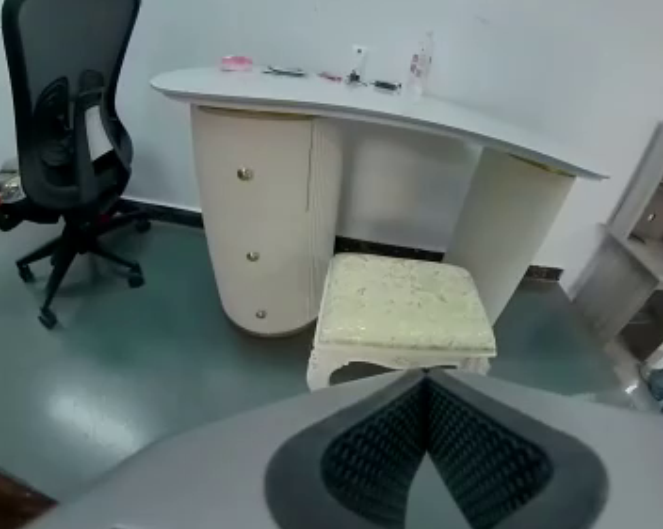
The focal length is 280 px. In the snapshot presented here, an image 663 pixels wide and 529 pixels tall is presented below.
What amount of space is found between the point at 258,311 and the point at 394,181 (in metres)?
0.663

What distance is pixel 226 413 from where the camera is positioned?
0.745 m

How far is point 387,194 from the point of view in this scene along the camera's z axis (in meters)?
1.080

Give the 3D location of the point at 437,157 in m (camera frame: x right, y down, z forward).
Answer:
(0.380, -0.400, 0.947)

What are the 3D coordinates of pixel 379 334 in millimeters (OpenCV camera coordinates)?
(81, 124, 494)

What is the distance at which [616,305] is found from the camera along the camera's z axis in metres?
0.856

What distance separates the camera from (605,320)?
3.005ft

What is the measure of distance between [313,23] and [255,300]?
86.2cm

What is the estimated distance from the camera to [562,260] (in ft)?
3.657

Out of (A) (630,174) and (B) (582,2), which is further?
(A) (630,174)

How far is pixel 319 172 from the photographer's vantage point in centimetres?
63.4

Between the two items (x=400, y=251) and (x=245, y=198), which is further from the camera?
(x=400, y=251)

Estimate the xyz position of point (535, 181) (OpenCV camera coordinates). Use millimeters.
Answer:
(479, -196, 538)

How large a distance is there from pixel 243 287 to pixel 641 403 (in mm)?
1852

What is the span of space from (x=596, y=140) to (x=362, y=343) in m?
1.198

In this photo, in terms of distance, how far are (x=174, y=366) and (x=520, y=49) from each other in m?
1.492

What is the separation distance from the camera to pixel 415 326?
50.1 cm

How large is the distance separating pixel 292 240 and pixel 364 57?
0.624 m

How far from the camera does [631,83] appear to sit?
56.0 centimetres

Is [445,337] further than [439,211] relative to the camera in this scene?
No

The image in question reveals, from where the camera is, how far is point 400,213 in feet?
3.679
